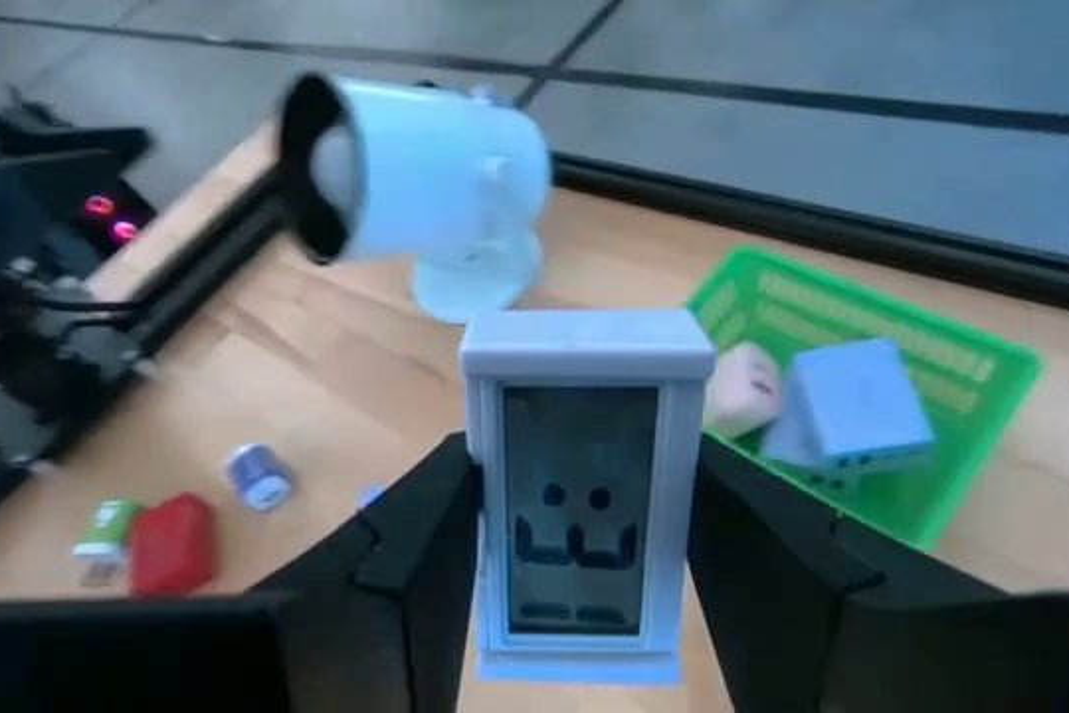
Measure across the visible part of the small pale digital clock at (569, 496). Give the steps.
Real size ≈ 3.0 cm
Edges: (485, 498), (689, 495)
Size in pixels = √((689 − 485)² + (498 − 495)²) = 204 px
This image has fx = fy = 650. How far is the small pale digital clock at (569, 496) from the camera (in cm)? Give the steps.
Depth = focal length × real size / size in pixels = 650 × 3.0 / 204 = 9.6 cm
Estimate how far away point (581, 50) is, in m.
2.254
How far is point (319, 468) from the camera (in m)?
0.436
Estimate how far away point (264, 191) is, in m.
0.647
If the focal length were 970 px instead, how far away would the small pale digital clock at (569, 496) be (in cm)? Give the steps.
Depth = focal length × real size / size in pixels = 970 × 3.0 / 204 = 14.3 cm
